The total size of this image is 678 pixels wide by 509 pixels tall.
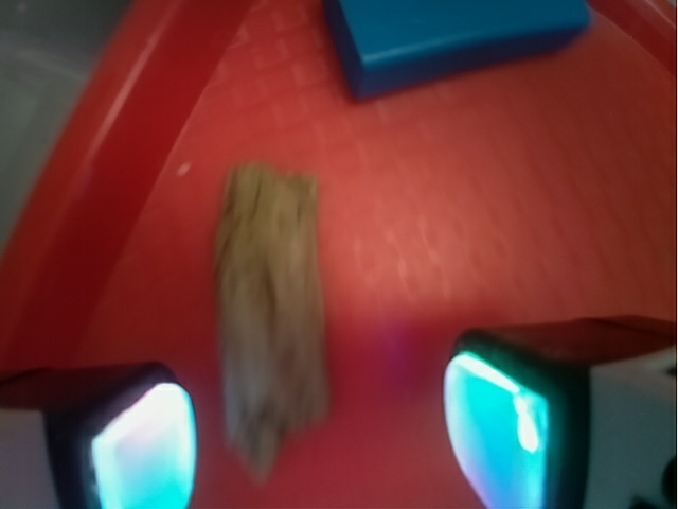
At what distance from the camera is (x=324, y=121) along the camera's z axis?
0.099 meters

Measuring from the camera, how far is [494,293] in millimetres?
96

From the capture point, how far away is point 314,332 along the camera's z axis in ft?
0.296

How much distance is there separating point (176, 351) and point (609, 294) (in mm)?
124

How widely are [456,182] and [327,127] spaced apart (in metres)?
0.040

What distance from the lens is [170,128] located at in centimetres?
9.6

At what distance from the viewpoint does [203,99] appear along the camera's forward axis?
0.329 feet

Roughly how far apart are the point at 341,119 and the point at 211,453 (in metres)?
0.099

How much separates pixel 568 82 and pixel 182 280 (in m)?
0.129

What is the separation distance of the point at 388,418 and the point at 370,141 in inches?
3.02

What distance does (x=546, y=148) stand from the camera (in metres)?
0.099

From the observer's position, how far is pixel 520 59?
9.9cm

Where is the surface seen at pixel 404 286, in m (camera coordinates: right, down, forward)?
(0.022, 0.007, 0.096)

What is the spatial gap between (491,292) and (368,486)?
0.206ft

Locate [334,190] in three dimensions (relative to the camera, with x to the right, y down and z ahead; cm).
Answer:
(0.3, -1.9, 9.8)

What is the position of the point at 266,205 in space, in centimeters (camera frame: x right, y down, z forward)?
(-1.4, -1.4, 9.1)

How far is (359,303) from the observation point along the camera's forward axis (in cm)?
9.5

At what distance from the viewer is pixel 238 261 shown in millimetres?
90
